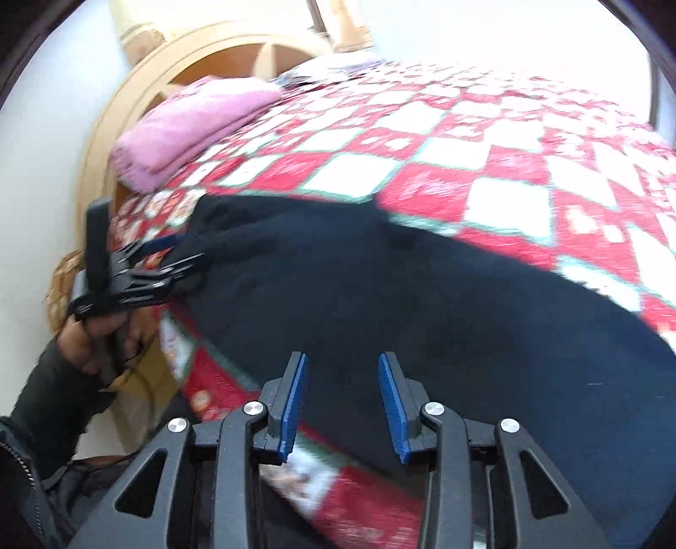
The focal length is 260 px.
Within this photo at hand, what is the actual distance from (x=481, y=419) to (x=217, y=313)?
213mm

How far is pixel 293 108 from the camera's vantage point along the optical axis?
0.598 metres

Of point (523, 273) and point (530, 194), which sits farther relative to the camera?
point (530, 194)

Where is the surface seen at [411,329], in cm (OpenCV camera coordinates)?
(4.1, 2.3, 14.6)

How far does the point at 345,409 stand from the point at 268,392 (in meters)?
0.070

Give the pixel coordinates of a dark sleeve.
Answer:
[50,405]

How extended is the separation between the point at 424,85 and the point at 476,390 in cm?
69.5

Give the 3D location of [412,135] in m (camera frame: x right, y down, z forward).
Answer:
(0.102, -0.222, 0.314)

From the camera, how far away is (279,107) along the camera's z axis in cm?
65.6

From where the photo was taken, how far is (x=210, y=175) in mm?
421

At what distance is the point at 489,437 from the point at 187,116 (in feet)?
2.801

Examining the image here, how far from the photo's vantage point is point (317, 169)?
0.970 feet

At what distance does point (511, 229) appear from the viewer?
175 mm

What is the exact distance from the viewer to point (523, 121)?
299 mm

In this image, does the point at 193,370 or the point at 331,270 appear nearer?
the point at 331,270

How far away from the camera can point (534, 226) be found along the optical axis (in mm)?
169

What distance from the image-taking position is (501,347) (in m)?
0.122

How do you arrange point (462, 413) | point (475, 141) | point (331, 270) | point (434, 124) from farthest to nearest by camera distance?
point (434, 124)
point (475, 141)
point (331, 270)
point (462, 413)
